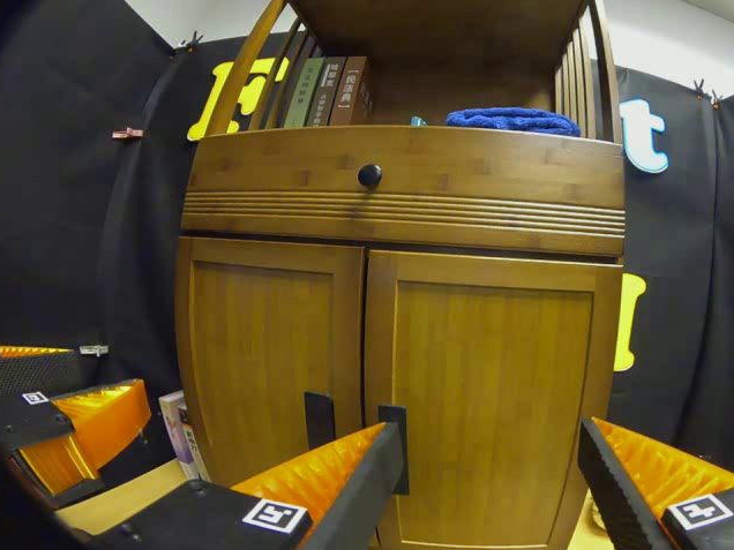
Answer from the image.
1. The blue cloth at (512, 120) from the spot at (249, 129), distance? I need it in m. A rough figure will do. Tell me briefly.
Close to 0.43 m.
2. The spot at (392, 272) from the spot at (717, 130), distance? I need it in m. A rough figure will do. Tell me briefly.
Close to 1.34 m.
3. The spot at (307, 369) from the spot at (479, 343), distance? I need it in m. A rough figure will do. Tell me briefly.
Close to 0.20 m.
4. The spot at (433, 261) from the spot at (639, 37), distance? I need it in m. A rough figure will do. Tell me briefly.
Close to 1.42 m.
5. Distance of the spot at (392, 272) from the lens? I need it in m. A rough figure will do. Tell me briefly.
I'd estimate 0.38 m.
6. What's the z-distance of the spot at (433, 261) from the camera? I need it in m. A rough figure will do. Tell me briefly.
0.37 m from the camera.
